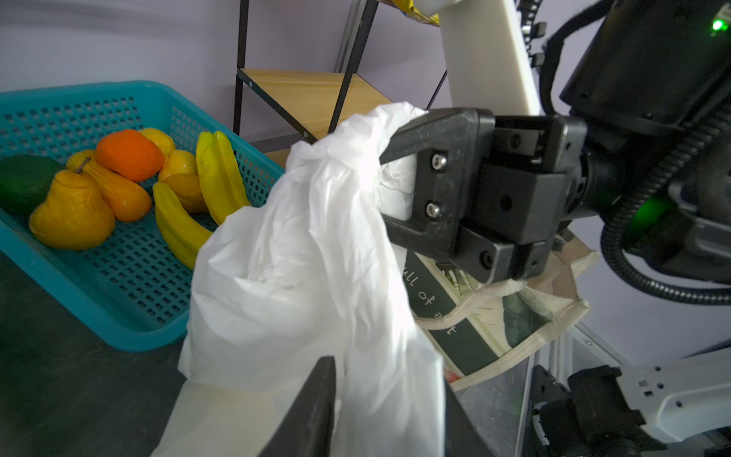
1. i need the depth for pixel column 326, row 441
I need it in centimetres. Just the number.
7.0
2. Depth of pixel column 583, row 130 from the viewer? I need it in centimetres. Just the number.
9.4
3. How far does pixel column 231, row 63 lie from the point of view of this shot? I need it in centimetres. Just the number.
49.4
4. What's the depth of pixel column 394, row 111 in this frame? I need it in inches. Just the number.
4.3
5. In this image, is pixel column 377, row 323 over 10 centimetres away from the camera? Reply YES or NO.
NO
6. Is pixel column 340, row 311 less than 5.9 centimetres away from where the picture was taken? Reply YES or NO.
NO
